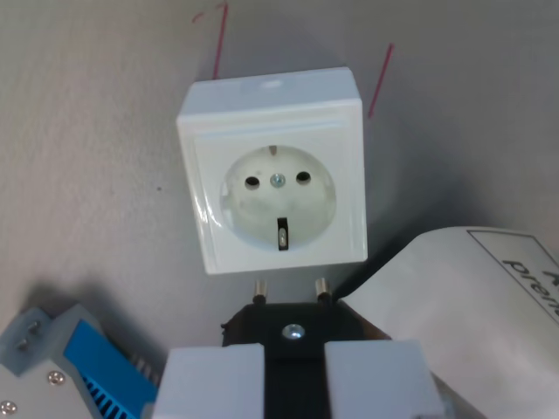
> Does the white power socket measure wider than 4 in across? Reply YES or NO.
NO
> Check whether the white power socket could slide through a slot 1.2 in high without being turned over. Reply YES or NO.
NO
